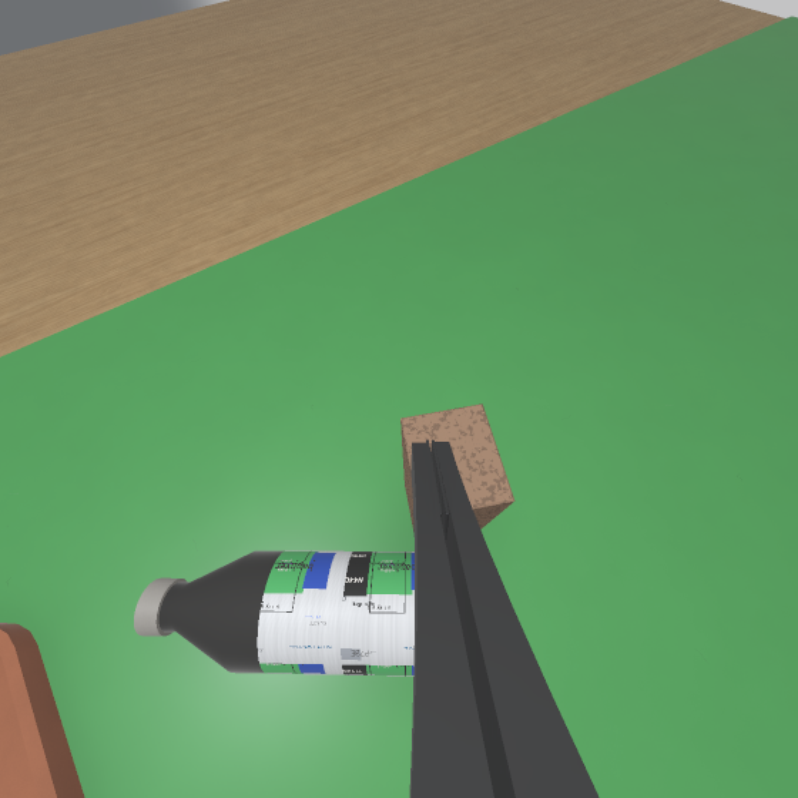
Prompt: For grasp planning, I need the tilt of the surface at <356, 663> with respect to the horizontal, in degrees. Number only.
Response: 50

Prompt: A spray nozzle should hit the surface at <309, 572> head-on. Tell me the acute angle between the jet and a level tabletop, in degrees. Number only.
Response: 53

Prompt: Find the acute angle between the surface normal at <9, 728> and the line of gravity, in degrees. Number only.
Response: 0

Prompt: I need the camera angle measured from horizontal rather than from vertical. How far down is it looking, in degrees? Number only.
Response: 62

